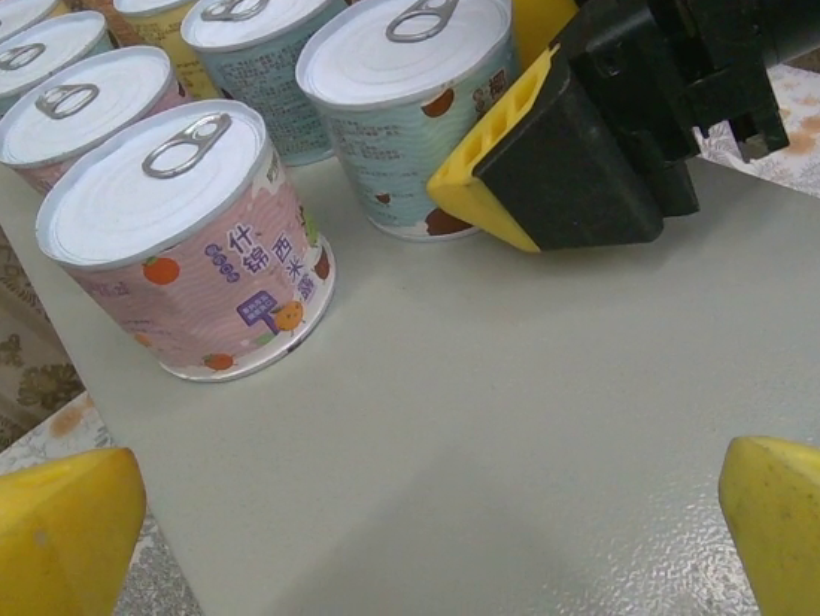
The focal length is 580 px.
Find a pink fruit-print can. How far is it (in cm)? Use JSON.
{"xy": [181, 224], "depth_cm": 15.6}
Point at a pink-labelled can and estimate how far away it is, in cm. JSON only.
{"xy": [64, 117], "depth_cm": 22.5}
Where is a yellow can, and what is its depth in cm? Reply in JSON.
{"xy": [154, 0], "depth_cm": 28.5}
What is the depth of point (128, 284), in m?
0.160
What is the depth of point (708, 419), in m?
0.146
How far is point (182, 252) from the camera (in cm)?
15.7
